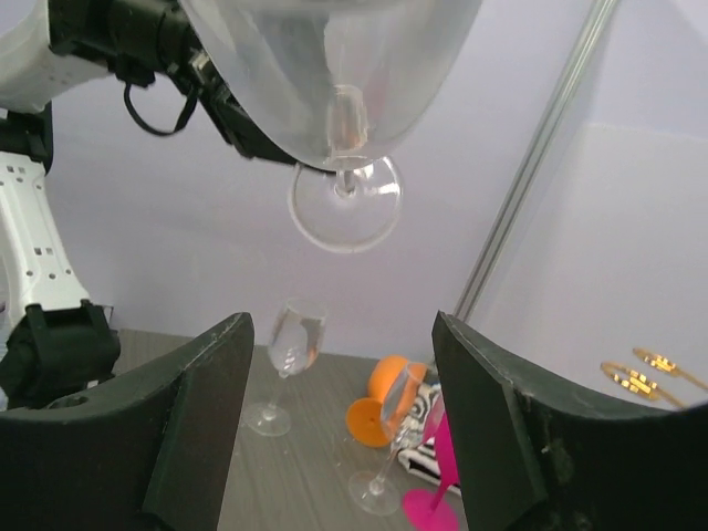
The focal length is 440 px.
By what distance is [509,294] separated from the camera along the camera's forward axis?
0.93 metres

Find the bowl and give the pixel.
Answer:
(332, 77)

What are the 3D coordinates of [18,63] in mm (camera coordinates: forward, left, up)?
(392, 300, 188)

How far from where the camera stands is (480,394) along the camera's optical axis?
0.10 m

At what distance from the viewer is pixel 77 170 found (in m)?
0.64

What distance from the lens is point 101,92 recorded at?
614mm

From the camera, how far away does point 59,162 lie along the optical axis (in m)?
0.62

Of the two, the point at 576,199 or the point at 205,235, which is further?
the point at 576,199

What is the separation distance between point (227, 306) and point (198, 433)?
0.73 m

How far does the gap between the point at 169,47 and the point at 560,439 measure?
31.7cm

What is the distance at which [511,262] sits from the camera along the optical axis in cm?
94.5

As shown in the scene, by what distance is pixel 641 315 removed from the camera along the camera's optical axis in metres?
0.69

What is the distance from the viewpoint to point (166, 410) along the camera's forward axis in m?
0.08

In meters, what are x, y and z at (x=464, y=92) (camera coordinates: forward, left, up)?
(0.822, -0.221, 0.339)

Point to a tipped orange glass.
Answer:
(377, 401)

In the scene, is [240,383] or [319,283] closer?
[240,383]

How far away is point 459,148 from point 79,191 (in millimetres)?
676

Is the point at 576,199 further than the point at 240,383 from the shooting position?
Yes

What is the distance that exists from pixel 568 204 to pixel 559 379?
0.87 metres
